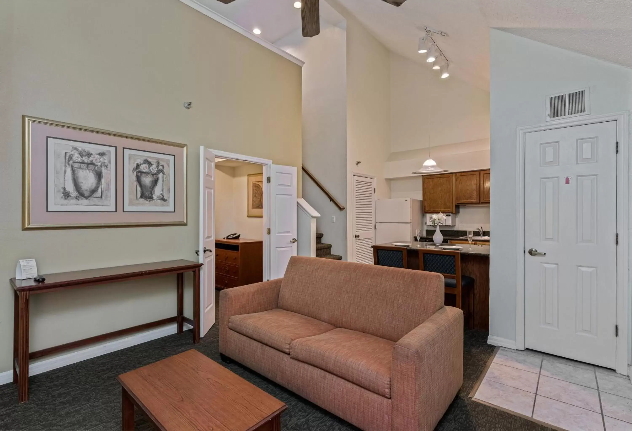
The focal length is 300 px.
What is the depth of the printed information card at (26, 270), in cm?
242.2
